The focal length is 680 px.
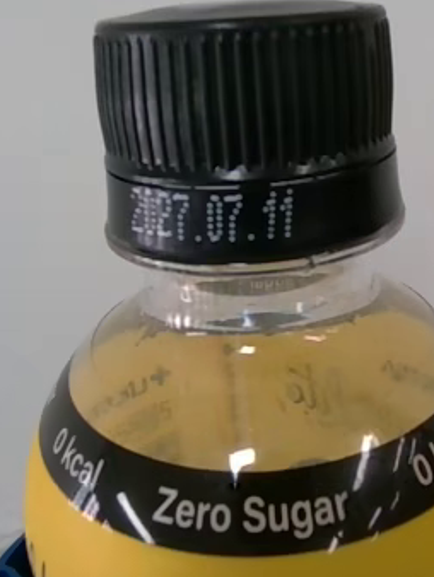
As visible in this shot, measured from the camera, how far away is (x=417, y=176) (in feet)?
1.067

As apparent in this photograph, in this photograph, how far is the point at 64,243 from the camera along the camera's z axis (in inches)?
14.35

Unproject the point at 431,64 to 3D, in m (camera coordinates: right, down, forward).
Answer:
(0.103, -0.108, 0.311)

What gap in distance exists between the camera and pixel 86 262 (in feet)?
1.206

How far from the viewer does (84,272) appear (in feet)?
1.212

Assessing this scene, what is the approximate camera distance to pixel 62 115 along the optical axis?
0.346m

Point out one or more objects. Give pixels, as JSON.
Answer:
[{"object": "black cap", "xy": [243, 110]}]

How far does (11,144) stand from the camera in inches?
13.76

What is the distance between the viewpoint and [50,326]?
37.8cm

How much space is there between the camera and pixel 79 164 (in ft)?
1.160
